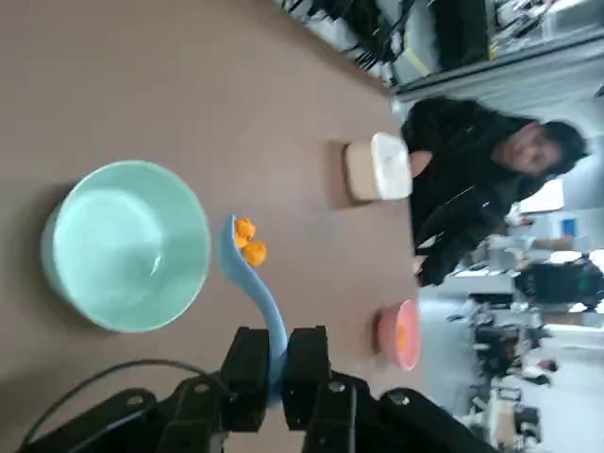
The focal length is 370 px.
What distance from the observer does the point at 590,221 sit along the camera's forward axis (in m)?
7.707

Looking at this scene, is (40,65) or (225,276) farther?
(225,276)

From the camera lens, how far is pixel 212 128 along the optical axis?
0.395 meters

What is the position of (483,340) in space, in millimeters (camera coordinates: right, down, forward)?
(3337, 2052, 6772)

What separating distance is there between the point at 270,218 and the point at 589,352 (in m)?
9.531

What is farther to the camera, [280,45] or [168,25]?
[280,45]

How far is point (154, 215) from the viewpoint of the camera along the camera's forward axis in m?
0.313

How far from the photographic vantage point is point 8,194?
233 millimetres

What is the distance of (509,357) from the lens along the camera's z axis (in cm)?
661.0

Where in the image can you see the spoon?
(256,284)

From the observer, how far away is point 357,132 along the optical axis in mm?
745

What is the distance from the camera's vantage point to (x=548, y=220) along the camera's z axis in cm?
808.1

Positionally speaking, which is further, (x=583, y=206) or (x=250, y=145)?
(x=583, y=206)

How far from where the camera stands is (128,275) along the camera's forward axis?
0.962ft

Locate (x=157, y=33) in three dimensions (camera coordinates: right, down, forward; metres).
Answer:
(-0.141, -0.188, 0.345)

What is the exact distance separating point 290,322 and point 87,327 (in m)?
0.267

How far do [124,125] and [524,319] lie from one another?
263.5cm

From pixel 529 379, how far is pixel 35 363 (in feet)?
27.449
